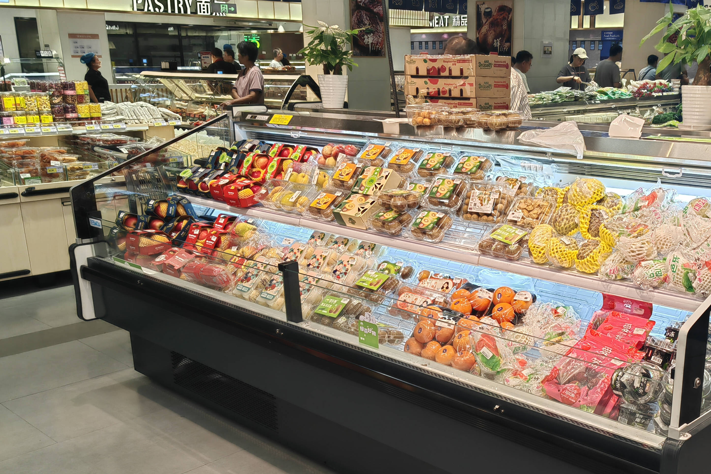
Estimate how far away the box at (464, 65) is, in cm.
369.3
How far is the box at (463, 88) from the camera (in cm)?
373.3
